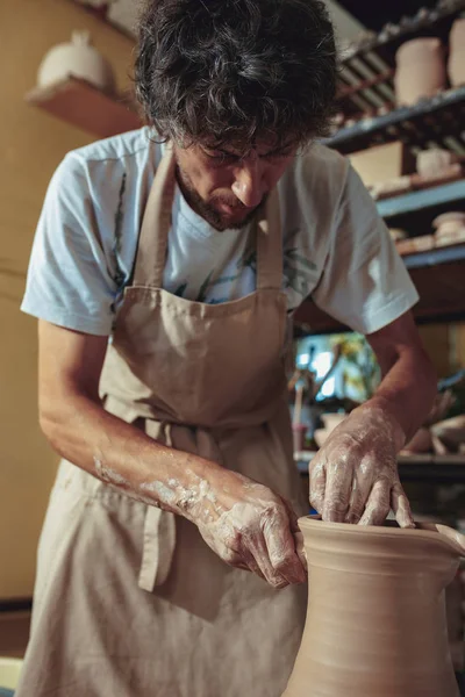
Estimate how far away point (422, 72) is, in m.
2.84
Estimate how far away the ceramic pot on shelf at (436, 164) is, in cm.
265.6
